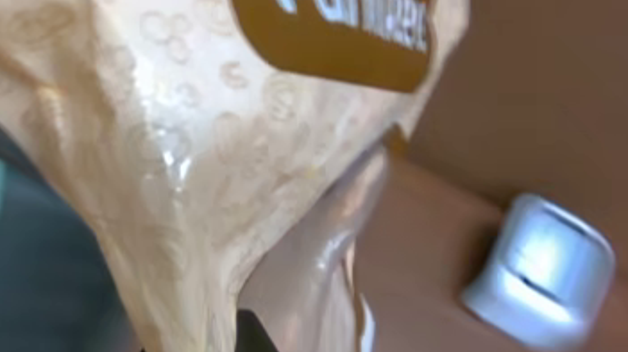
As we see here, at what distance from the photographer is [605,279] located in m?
0.660

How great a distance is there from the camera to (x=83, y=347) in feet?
1.623

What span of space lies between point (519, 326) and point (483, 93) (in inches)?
9.55

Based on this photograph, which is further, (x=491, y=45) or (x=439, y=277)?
(x=439, y=277)

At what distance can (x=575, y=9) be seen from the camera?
0.530 meters

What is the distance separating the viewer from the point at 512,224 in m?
0.660

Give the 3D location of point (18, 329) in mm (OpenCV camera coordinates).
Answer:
(-258, 136, 483)

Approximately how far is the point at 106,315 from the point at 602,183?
527mm

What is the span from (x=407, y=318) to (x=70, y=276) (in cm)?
35.0

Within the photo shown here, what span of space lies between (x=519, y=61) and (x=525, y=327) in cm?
27.3

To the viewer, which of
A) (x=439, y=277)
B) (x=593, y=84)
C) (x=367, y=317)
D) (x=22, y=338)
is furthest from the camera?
(x=439, y=277)

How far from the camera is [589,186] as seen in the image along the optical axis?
68.5cm

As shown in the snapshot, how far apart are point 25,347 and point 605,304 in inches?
25.17

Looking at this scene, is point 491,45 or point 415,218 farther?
point 415,218

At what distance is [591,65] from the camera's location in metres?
0.567

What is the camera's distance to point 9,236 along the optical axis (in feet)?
1.679

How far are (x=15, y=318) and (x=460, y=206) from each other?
51.4cm

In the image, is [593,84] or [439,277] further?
[439,277]

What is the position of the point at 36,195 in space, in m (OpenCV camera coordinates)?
(-0.272, 0.021, 0.538)

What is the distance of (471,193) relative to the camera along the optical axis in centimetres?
75.7

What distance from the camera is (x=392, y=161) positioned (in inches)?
29.12

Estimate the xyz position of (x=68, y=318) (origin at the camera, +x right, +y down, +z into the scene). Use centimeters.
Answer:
(-21.9, 12.9, 50.1)

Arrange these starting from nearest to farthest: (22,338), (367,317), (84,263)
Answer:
(22,338) → (84,263) → (367,317)
